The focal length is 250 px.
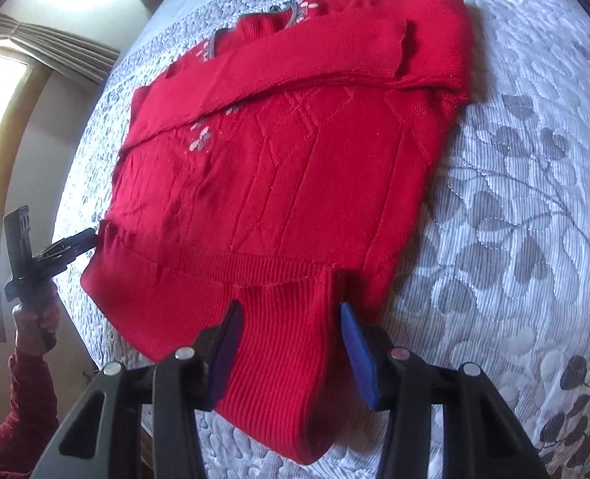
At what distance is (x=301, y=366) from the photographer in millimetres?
125

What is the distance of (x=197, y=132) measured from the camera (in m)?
0.248

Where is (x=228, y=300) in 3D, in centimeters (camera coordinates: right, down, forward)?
(-4.7, 4.3, 17.3)

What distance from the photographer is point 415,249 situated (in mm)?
127

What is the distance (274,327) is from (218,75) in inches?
11.04

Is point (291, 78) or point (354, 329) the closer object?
point (354, 329)

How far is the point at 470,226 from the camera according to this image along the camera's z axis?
0.381ft

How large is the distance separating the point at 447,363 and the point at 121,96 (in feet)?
2.574

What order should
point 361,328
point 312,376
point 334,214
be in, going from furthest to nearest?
point 334,214 > point 312,376 > point 361,328

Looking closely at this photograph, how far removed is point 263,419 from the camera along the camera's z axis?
4.50 inches

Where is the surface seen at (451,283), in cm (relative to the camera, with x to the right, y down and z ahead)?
(8.4, 2.3, 11.5)

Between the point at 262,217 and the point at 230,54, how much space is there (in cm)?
23.6

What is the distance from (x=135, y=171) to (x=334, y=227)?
314 mm

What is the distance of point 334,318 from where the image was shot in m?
0.128

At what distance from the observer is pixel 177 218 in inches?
8.99

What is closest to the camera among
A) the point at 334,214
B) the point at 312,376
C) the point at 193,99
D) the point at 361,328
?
the point at 361,328

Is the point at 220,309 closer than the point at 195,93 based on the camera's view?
Yes

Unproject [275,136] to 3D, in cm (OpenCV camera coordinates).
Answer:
(-1.5, -8.3, 19.2)

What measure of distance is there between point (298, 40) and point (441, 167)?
190mm

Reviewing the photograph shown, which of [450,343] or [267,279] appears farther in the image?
[267,279]

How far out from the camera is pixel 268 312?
5.96 inches

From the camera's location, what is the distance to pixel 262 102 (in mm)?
208

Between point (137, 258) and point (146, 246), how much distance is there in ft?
0.075
